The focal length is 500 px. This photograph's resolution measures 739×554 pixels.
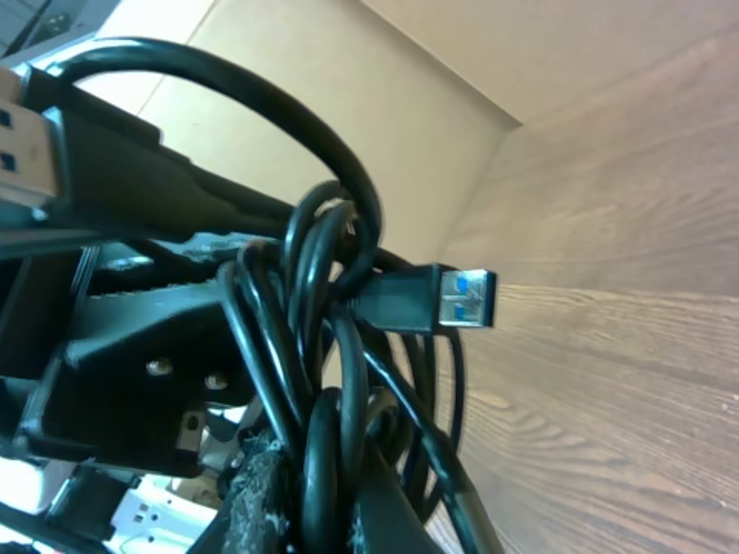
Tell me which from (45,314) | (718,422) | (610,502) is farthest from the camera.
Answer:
(610,502)

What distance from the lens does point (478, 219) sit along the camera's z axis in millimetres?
991

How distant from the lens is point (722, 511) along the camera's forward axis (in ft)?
1.19

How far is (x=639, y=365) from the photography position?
1.597 feet

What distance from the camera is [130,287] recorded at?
16.2 cm

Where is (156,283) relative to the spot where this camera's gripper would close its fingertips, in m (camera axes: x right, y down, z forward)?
(-0.064, -0.032, 0.067)

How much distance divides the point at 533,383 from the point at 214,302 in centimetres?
53.8

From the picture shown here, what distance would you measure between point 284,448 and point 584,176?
0.76 meters

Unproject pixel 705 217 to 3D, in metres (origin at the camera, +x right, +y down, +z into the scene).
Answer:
(0.332, -0.059, 0.514)

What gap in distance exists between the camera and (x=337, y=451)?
76 millimetres

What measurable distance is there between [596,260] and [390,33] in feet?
2.17

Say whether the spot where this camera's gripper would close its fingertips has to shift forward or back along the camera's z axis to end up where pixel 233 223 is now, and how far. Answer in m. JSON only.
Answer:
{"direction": "forward", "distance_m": 0.030}

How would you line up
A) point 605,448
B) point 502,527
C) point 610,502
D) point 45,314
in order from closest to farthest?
point 45,314, point 610,502, point 605,448, point 502,527

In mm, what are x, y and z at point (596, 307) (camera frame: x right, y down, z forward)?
(253, 34, 578)

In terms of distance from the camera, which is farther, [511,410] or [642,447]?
[511,410]

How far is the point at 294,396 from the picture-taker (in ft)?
0.28

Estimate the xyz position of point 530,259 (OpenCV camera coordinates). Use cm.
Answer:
(23.5, -2.6, 75.3)

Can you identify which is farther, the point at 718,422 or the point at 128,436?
the point at 718,422

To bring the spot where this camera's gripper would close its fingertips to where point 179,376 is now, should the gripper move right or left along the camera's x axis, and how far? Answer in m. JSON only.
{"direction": "left", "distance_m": 0.057}

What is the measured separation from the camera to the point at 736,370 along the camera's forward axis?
0.41 meters

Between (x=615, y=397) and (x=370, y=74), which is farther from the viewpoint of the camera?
(x=370, y=74)

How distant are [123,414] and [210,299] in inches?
2.42

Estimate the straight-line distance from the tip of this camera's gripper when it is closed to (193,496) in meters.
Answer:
0.43

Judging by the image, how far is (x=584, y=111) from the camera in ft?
2.80

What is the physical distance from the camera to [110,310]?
14.4cm

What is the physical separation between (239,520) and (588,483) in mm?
480
